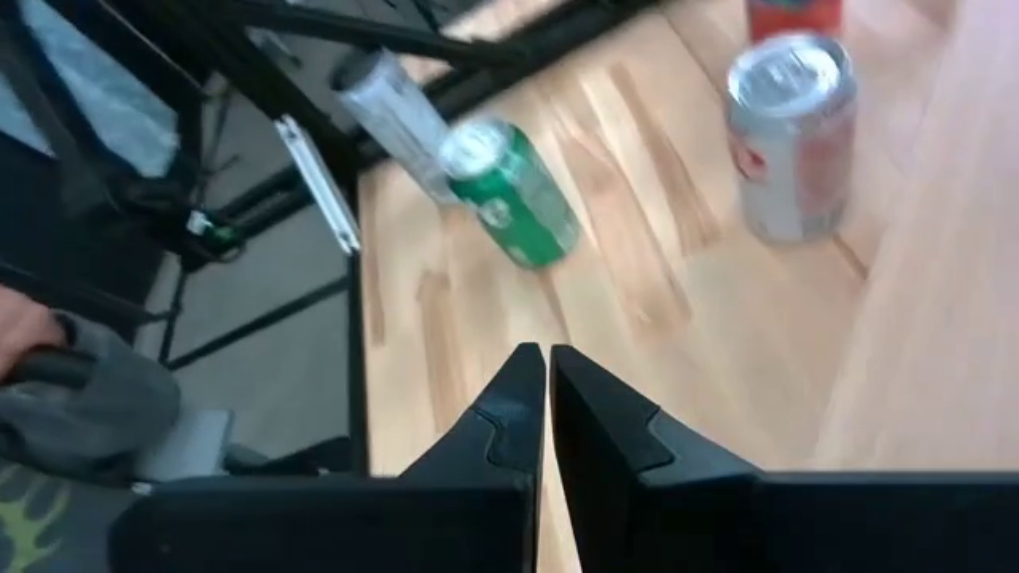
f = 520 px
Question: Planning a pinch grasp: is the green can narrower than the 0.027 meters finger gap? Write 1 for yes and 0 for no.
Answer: 0

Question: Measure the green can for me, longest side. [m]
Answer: 0.128 meters

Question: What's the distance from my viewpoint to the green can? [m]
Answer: 0.333 meters

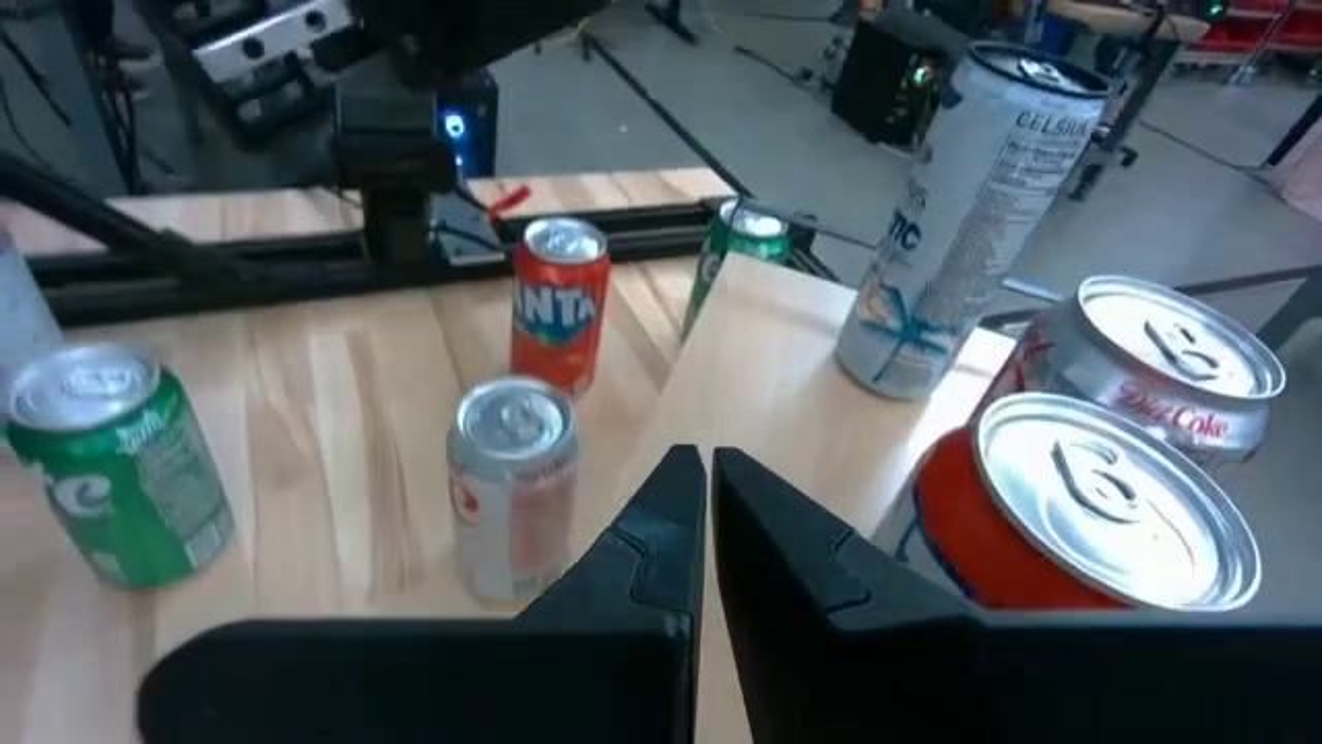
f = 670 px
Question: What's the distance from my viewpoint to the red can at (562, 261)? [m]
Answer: 0.430 meters

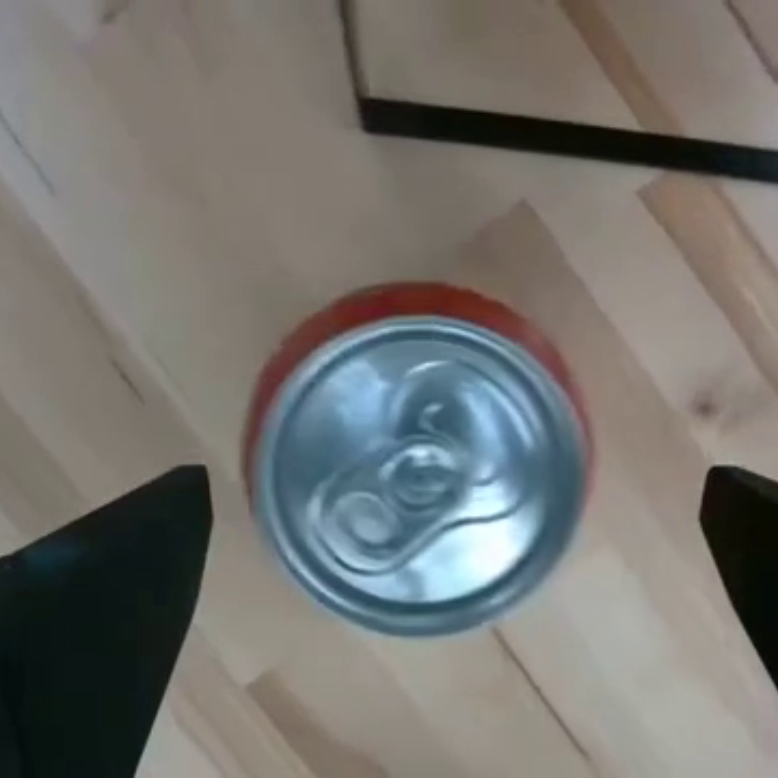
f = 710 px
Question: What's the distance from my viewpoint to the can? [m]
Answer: 0.115 meters

